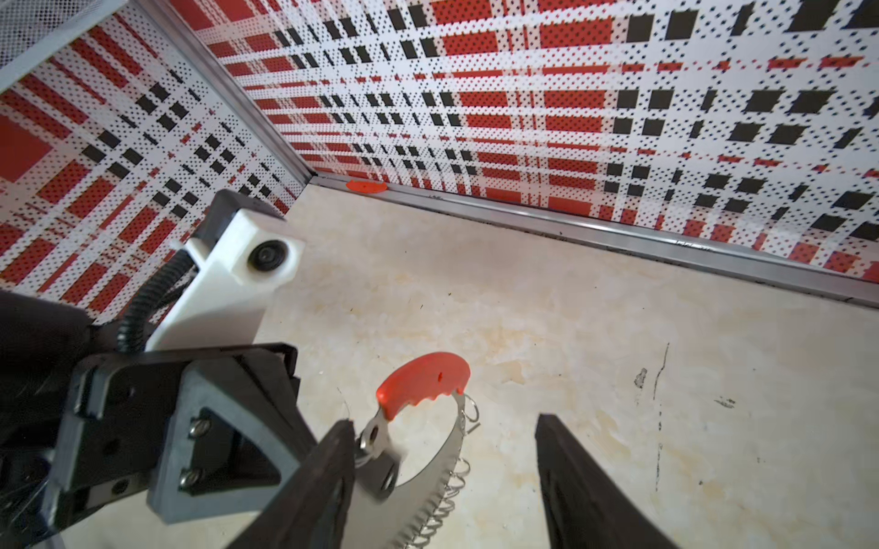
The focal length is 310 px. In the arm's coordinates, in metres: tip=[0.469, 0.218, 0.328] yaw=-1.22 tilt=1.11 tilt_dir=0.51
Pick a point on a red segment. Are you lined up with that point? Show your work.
Red segment: pixel (581, 33)
Going straight down, the gripper lands at: (525, 484)
Gap right in the image ≈ 0.124 m
Gap up in the image ≈ 0.328 m
Image right, in the arm's axes = (cos(yaw), sin(yaw)) = (cos(-1.22), sin(-1.22)) = (0.344, -0.939)
Image up, in the arm's axes = (-sin(yaw), cos(yaw)) = (0.939, 0.344)
Move = gap right × image right + gap up × image up = 0.124 × (0.344, -0.939) + 0.328 × (0.939, 0.344) = (0.351, -0.004) m
Goal = tip + move = (0.469, 0.218) + (0.351, -0.004) = (0.820, 0.214) m
Distance to move = √(0.351² + (-0.004)²) = 0.351 m
Lined up (within 0.02 m)? 0.351 ≥ 0.02, so no
